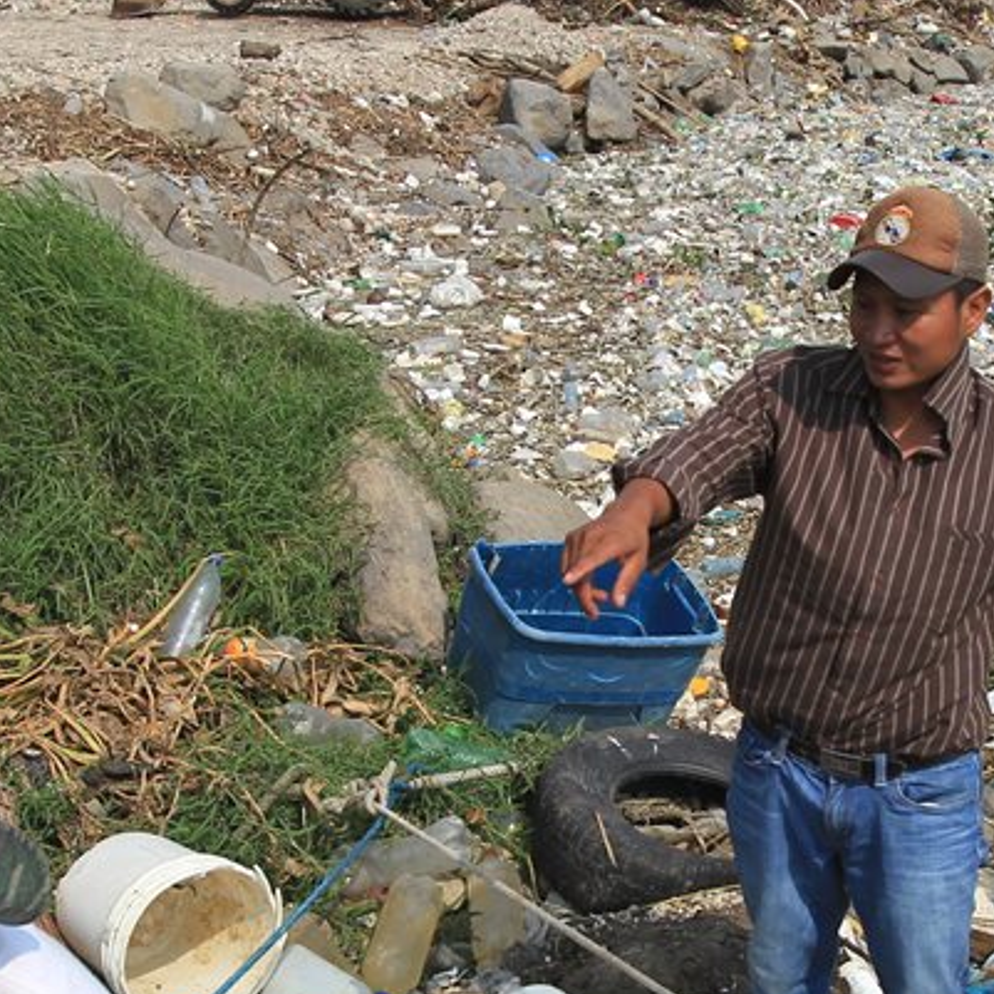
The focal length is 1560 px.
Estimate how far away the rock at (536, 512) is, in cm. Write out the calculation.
Edges: (477, 507), (579, 509)
True size ≈ 32.3 cm
Size in pixels = √((579 − 477)² + (509 − 507)²) = 102 px
Distance from the camera = focal length × true size / size in pixels = 1560 × 32.3 / 102 = 494.0 cm
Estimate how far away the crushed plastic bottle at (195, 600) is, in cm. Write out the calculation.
Edges: (222, 554), (168, 659)
True size ≈ 29.8 cm
Size in pixels = √((222 − 168)² + (659 − 554)²) = 118 px
Distance from the camera = focal length × true size / size in pixels = 1560 × 29.8 / 118 = 394.0 cm
